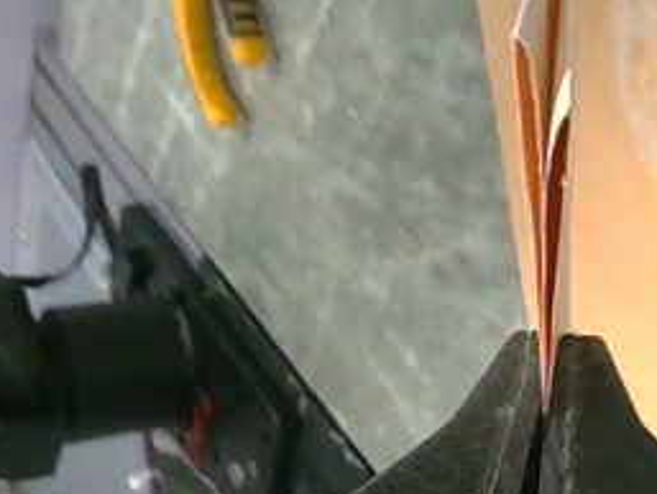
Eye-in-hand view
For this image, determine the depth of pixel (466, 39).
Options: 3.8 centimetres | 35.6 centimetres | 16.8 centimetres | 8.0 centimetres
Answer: 35.6 centimetres
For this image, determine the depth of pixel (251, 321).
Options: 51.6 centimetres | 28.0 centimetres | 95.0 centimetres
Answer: 51.6 centimetres
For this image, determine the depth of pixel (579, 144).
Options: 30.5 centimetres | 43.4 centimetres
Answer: 30.5 centimetres
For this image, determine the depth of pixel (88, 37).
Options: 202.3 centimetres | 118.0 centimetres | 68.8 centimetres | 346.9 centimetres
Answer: 68.8 centimetres
